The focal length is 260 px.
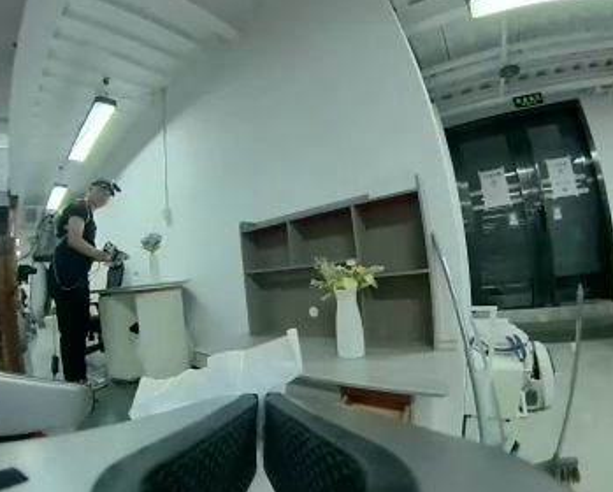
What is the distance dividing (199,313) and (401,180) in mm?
1531

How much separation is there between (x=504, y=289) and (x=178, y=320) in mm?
3541

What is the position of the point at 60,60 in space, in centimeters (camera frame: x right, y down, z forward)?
(-198.0, -166.2, 141.7)

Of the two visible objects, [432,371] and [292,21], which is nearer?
[432,371]

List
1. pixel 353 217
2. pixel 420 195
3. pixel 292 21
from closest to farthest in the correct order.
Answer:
1. pixel 420 195
2. pixel 353 217
3. pixel 292 21

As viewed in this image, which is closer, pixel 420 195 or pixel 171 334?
pixel 420 195

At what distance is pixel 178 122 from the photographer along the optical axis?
201.0 centimetres

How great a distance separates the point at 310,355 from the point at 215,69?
206.7 cm

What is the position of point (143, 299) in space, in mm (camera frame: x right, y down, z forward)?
(-942, 306, 1330)

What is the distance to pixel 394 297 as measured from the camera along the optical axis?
1.060 meters

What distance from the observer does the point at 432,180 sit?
999 mm

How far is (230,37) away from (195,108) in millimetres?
600

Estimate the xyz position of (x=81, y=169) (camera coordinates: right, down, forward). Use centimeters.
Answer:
(-337.1, -126.2, 312.1)

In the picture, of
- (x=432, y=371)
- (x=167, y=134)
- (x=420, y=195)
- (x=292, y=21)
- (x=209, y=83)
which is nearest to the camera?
(x=432, y=371)

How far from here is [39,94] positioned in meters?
1.601

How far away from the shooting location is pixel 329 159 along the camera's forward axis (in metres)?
1.239

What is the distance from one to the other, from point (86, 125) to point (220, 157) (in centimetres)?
153.9

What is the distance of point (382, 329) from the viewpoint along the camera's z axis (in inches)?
42.32

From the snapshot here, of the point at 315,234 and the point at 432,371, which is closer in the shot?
the point at 432,371

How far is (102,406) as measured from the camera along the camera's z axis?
121.6 cm

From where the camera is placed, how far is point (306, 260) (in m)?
1.257

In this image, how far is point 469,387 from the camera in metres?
1.014

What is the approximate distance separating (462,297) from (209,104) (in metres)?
1.963
